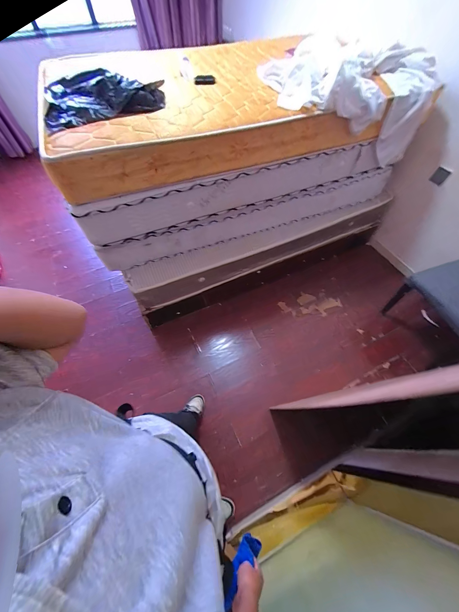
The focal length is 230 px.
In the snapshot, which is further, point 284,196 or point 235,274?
point 235,274

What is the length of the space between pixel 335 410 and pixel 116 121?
169.9 cm

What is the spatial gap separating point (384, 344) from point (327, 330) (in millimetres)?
352

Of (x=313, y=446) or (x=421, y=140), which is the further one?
(x=421, y=140)

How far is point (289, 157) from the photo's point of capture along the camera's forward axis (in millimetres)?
1144

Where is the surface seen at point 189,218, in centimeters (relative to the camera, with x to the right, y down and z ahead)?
(-20.4, -44.6, 117.8)

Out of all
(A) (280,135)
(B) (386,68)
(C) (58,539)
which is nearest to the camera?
(C) (58,539)

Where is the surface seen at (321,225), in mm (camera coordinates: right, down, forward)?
(609, -535, 1534)

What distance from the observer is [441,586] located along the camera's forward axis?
1.642 ft

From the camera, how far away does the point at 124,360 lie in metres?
1.482

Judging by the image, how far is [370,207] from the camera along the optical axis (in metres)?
1.591

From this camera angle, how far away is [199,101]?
3.265 feet

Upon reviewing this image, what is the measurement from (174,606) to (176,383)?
1.294 m

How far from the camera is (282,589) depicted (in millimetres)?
758

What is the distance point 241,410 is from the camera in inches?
51.78

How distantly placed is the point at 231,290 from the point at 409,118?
4.289 ft

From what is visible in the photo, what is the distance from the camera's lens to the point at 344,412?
126.7cm

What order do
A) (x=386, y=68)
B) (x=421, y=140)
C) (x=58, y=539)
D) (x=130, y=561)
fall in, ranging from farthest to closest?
(x=421, y=140) → (x=386, y=68) → (x=130, y=561) → (x=58, y=539)

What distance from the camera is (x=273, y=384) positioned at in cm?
137.7

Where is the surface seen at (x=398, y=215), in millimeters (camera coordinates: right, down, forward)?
(1179, -629, 1611)

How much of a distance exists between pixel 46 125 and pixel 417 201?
2.040 m

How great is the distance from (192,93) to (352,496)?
2.036 metres
